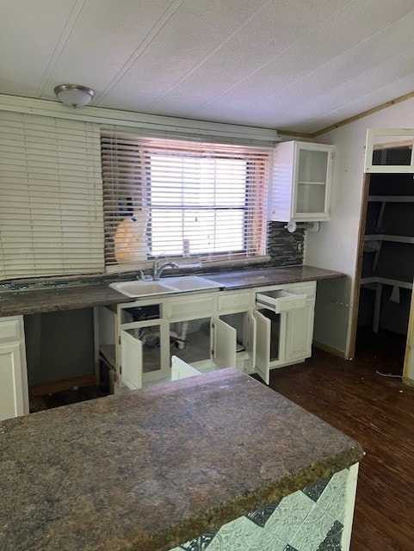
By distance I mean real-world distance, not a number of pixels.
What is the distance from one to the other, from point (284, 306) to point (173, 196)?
4.16 ft

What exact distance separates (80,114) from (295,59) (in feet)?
4.80

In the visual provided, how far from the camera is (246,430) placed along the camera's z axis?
972mm

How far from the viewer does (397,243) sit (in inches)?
178

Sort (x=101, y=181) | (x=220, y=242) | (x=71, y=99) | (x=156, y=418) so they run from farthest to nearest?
(x=220, y=242), (x=101, y=181), (x=71, y=99), (x=156, y=418)

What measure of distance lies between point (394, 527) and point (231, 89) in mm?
2659

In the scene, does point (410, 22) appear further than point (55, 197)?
No

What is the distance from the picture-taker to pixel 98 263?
3.01 m

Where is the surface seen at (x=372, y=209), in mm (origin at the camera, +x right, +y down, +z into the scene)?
(1892, -754, 4527)

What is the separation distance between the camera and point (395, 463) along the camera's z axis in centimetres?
226

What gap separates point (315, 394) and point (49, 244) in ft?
7.52

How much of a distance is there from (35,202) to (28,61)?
925mm

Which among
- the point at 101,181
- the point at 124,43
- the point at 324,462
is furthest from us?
the point at 101,181

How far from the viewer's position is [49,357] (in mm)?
2990

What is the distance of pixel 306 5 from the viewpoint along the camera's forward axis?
71.6 inches

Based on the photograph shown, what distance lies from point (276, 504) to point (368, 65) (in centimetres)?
264

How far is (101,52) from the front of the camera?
204 cm

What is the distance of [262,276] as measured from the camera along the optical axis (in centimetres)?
350

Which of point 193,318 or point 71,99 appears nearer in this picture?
point 71,99

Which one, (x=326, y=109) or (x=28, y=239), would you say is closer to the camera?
(x=28, y=239)

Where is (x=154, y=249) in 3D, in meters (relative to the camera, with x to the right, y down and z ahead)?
(-0.44, -0.22, 3.28)

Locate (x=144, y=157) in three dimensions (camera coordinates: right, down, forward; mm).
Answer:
(-492, -926, 3096)

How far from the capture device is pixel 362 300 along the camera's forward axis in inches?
187
